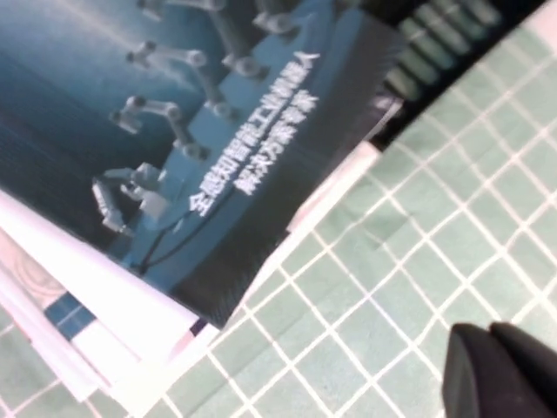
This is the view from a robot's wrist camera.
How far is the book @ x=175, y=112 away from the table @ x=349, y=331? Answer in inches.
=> About 8.2 in
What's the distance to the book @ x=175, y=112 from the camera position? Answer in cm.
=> About 29.8 cm
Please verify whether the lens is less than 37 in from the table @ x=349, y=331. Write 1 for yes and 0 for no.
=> 1
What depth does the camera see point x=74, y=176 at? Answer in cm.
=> About 28.1 cm
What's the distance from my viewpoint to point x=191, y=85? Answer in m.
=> About 0.304 m
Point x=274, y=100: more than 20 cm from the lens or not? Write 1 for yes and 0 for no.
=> 1
